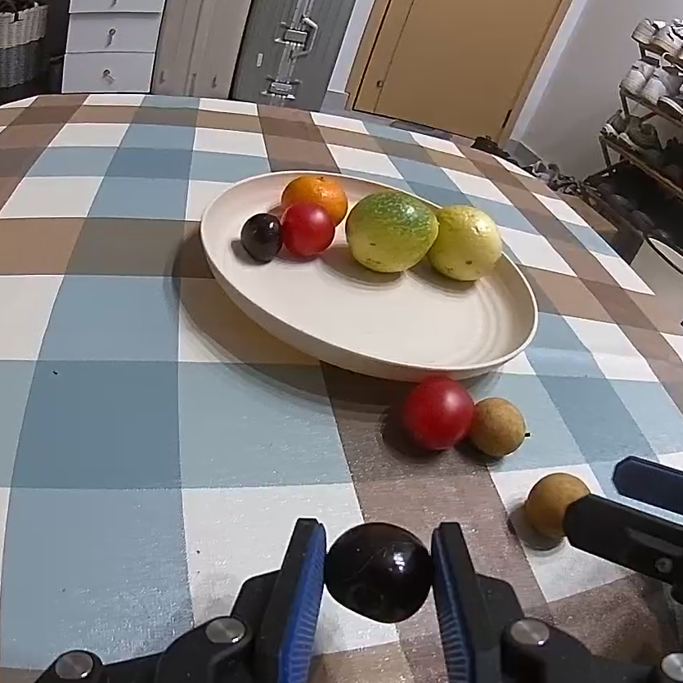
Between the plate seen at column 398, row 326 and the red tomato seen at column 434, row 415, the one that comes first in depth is the red tomato.
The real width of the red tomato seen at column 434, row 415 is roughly 1.2 inches.
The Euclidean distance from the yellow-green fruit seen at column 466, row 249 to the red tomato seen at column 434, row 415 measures 5.1 inches.
